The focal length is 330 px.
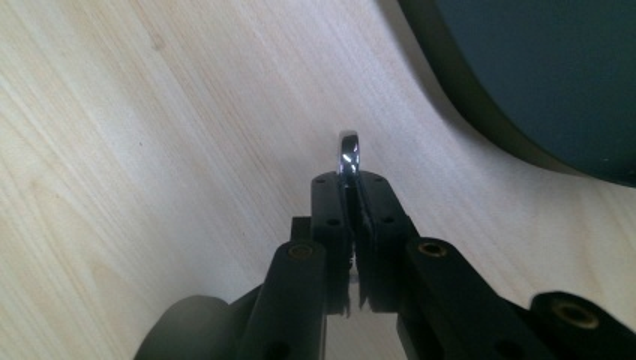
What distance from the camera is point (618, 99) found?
123 millimetres

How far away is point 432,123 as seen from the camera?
5.05 inches

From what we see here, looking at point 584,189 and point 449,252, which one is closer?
point 449,252

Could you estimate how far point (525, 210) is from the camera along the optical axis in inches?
5.17

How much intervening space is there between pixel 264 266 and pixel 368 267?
0.069m

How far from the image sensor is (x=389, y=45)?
0.125 meters

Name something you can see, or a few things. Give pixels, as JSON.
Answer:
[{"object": "shiny metal ring", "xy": [348, 150]}]

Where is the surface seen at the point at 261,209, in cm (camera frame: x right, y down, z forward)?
(-2.3, 1.2, 13.7)

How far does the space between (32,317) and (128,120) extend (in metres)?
0.103

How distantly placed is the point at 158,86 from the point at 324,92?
0.222 ft

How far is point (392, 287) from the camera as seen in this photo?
0.260 feet

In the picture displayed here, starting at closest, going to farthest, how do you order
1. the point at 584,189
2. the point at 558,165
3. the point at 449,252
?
the point at 449,252
the point at 558,165
the point at 584,189

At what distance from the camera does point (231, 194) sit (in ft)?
0.447

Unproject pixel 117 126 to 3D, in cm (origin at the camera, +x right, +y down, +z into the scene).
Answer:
(-8.3, -2.3, 13.4)

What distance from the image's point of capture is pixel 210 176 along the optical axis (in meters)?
0.136

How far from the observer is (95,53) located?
0.131 meters

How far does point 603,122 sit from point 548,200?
35 millimetres

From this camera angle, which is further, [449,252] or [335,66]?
[335,66]
